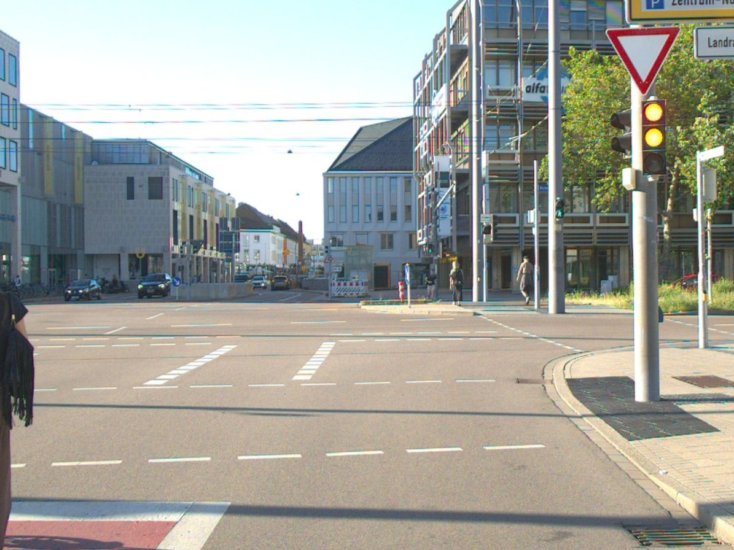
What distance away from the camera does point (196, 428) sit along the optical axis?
31.1ft

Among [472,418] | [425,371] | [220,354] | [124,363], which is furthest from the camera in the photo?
[220,354]

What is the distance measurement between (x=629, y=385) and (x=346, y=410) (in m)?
4.11

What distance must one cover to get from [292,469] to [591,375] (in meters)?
7.27

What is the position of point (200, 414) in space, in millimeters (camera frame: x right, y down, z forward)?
(-1703, 1367, 10340)

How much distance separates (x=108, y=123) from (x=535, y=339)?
22.0 metres

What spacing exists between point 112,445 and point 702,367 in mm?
9073

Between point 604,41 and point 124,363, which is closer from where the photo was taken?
point 604,41

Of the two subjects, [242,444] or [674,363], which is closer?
[242,444]

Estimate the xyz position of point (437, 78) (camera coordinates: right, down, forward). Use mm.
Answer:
(5323, -14067, 74347)

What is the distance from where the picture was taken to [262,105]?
34049 millimetres

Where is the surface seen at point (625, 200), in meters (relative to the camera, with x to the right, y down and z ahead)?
(17.71, -4.89, 66.89)

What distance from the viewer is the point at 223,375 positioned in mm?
14107

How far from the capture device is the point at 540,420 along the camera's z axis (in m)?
9.76

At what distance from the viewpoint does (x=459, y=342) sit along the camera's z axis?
19977 mm

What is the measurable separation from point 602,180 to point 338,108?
3101 cm

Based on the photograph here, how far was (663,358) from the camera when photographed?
15.8m

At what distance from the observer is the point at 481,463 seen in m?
7.70

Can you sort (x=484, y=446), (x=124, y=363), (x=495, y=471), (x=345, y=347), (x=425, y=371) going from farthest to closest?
(x=345, y=347), (x=124, y=363), (x=425, y=371), (x=484, y=446), (x=495, y=471)

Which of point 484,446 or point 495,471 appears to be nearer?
point 495,471

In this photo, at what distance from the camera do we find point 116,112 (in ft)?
112

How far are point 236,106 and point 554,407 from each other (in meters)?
25.0

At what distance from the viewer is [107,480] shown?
7.27 m
